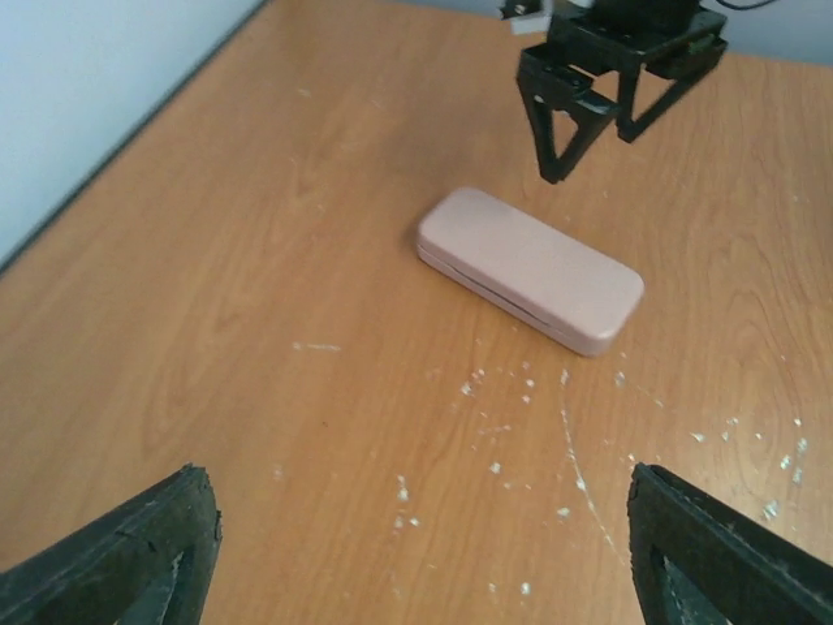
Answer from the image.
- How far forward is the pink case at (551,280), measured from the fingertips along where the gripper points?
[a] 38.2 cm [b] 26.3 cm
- b
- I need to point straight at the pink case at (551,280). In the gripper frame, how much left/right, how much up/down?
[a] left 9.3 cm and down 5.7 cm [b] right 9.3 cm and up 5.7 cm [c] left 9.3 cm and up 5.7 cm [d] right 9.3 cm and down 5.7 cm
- d
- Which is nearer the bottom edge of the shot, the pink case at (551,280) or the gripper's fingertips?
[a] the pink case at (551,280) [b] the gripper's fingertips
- b
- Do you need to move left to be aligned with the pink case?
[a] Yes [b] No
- b
